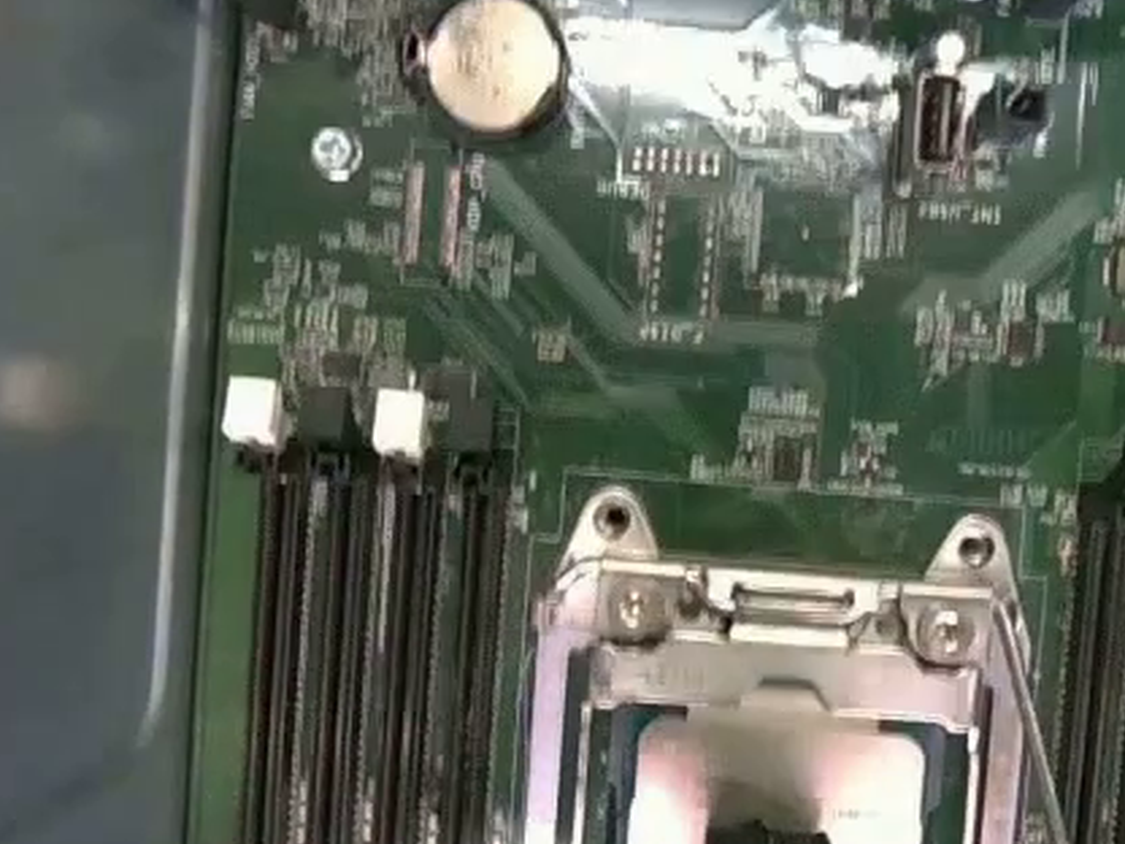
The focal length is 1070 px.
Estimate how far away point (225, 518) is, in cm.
16.4
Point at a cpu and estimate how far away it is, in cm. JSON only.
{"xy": [869, 785], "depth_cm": 16.1}
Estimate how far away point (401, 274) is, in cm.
16.6
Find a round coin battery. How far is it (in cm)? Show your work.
Location: (488, 60)
Edge pixels: (449, 6), (533, 128)
Size in pixels = sqrt((533 - 449)**2 + (128 - 6)**2) = 148 px
Actual size ~ 2.2 cm
Distance from the camera = focal length * actual size / size in pixels = 1070 * 2.2 / 148 = 15.9 cm
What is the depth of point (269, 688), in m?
0.165
